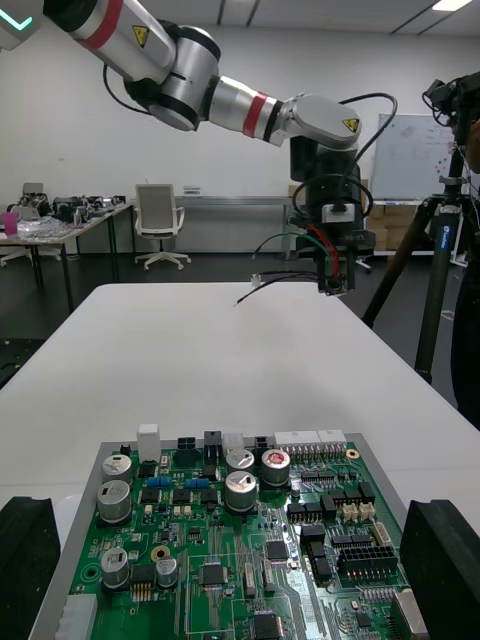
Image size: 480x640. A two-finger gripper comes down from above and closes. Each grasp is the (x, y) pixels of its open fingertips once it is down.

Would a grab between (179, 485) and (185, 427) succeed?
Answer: Yes

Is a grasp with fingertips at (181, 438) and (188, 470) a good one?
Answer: Yes

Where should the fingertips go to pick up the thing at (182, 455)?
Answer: [[185, 481], [186, 430]]

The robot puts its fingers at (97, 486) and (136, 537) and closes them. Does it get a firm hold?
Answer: No

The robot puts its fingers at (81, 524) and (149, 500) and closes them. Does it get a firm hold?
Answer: Yes

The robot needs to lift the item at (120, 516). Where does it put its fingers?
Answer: [[78, 519], [150, 499]]

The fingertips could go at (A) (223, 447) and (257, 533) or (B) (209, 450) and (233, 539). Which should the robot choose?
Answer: A

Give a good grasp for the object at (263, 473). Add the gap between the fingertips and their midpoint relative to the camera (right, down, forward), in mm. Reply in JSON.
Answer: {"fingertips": [[211, 451], [308, 504]], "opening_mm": 73, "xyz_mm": [14, 97, 246]}

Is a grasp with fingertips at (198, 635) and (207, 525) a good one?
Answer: No

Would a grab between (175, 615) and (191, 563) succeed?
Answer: No

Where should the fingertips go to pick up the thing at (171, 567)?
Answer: [[128, 615], [138, 537]]

